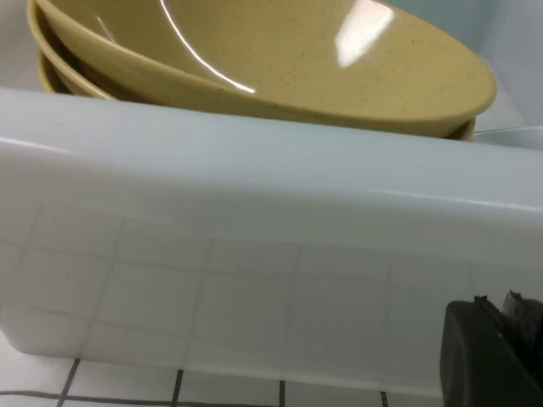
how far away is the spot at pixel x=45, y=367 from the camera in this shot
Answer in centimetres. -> The camera is separated from the spot at pixel x=45, y=367 by 21.7 centimetres.
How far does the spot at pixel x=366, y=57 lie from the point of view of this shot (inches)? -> The z-distance from the camera to the spot at pixel x=366, y=57 is 12.4 inches.
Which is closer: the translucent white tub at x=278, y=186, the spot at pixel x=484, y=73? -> Comparing how far the translucent white tub at x=278, y=186 and the spot at pixel x=484, y=73 are from the camera, the nearer is the translucent white tub at x=278, y=186.
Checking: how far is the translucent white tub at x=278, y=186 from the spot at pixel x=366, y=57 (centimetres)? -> Measured point to point, the translucent white tub at x=278, y=186 and the spot at pixel x=366, y=57 are 23.3 centimetres apart.
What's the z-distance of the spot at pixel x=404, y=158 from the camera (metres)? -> From where the picture was taken, the spot at pixel x=404, y=158 is about 0.117 metres away.
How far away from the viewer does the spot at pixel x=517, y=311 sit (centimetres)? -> The distance between the lens and the spot at pixel x=517, y=311 is 10.4 centimetres.
